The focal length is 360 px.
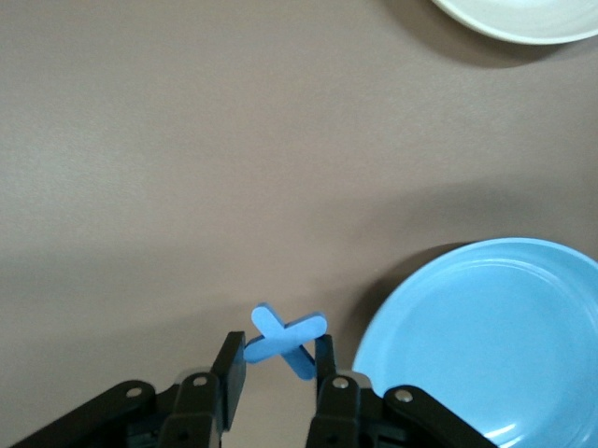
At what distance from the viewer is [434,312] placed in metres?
0.238

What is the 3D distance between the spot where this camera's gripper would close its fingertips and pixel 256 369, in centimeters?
8.7

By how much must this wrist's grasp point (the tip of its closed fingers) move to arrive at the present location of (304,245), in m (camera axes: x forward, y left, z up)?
(0.071, -0.012, 0.051)

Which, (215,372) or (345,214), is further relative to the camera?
(345,214)

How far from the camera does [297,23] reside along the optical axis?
8.62 inches

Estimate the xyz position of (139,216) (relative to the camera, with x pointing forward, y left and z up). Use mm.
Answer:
(225, 101, 8)

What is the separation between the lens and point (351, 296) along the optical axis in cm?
24.1

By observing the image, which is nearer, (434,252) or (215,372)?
(215,372)

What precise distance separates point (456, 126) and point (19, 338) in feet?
1.022

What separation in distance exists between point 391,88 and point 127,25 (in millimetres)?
164

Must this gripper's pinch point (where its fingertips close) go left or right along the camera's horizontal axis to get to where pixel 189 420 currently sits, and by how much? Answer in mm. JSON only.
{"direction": "left", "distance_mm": 18}

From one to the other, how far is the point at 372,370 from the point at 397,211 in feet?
0.341

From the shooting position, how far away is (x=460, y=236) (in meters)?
0.242

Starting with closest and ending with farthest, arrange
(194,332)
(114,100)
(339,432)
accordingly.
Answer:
(339,432)
(114,100)
(194,332)

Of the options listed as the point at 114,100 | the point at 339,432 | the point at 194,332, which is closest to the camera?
the point at 339,432

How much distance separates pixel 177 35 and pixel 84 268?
154 mm

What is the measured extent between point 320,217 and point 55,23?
19.3cm

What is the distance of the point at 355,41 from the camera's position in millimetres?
222

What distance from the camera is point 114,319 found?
0.232 m

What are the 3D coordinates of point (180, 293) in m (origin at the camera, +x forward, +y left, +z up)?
(0.233, 0.078, -0.042)

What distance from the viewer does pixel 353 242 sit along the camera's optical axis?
0.237 m

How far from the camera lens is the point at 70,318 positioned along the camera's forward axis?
0.230 meters

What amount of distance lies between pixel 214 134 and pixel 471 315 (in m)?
0.205

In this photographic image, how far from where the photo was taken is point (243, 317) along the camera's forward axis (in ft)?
0.780

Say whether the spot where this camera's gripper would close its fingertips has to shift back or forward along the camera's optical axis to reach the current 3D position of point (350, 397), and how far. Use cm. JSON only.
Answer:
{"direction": "back", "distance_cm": 5.4}

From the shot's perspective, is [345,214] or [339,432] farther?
[345,214]

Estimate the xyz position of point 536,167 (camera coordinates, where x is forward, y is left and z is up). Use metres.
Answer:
(0.240, -0.157, 0.041)
